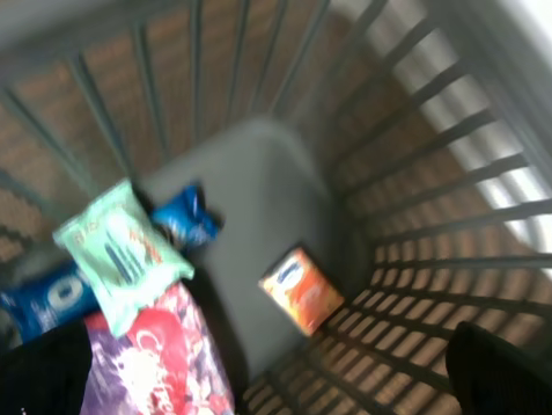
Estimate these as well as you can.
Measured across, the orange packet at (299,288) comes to 7.1 cm.
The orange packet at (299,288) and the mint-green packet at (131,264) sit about 16.1 cm from each other.
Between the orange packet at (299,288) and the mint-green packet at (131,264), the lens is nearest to the mint-green packet.
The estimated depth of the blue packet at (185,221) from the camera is 36.3 cm.
